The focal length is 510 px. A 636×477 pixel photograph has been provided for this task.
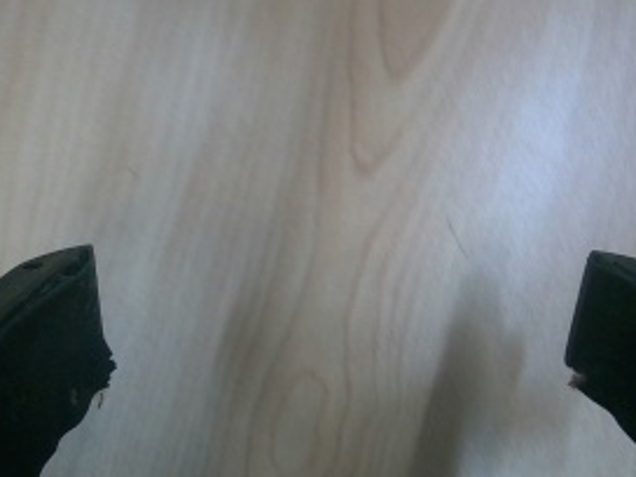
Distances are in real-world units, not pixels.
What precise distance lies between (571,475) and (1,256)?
0.154 metres

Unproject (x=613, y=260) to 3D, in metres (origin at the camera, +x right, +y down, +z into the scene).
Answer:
(0.049, 0.004, 0.087)

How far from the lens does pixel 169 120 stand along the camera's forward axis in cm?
14.1

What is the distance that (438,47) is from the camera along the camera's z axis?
0.141 m

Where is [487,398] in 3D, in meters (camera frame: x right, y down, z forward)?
(0.040, 0.038, 0.121)

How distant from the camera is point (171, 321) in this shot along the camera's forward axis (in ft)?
0.422

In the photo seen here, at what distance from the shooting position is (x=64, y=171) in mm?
139

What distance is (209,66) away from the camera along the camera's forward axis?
0.144 metres

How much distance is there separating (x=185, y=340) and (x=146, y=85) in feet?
0.241

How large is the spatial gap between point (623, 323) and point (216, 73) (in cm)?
11.5

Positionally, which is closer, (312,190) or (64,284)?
(64,284)

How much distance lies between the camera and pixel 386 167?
13.5cm

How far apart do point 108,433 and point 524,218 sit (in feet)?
0.386

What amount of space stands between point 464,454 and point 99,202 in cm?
11.3

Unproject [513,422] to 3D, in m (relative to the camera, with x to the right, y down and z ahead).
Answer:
(0.045, 0.043, 0.120)

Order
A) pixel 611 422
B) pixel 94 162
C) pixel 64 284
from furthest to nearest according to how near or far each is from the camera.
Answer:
pixel 94 162
pixel 611 422
pixel 64 284

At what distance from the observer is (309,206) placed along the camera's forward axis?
13.3 centimetres

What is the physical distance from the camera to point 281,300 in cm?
12.8

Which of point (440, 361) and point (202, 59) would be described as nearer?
point (440, 361)

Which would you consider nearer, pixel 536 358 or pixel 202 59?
pixel 536 358

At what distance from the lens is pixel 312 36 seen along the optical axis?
0.473ft

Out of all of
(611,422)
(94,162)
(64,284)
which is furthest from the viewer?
(94,162)
